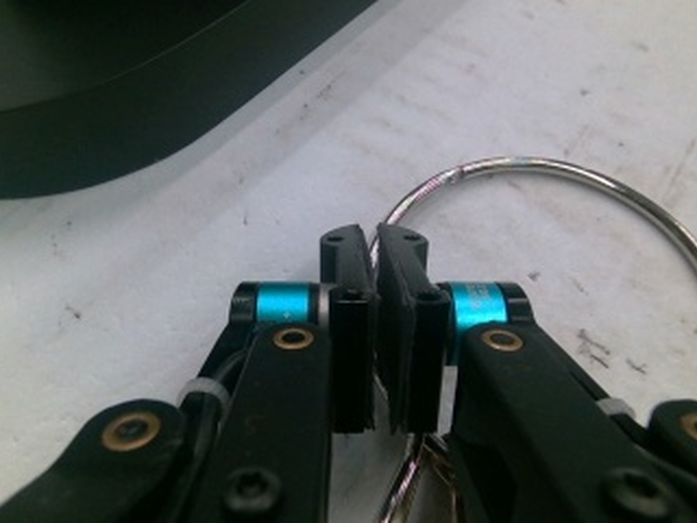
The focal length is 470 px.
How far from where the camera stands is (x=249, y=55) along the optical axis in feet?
0.43

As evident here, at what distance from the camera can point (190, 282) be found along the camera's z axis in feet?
0.38

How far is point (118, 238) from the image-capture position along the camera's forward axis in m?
0.12

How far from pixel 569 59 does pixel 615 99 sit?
0.02 meters

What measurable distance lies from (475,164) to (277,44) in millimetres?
67

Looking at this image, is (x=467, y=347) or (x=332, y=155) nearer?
(x=467, y=347)

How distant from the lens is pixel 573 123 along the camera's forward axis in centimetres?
14.4

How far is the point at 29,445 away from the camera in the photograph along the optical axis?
97mm

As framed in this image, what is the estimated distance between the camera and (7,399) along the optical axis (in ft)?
0.33

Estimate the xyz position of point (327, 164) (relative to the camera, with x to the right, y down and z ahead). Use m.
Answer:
(-0.006, -0.027, 0.134)

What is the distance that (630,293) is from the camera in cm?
11.9

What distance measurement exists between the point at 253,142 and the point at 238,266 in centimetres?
4.0

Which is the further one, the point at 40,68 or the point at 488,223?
the point at 40,68

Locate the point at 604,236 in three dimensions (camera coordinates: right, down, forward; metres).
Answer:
(0.067, -0.007, 0.126)

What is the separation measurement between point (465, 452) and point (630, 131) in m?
0.12

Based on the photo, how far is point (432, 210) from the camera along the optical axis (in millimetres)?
128

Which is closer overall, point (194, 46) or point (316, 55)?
point (194, 46)

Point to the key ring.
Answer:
[630, 199]
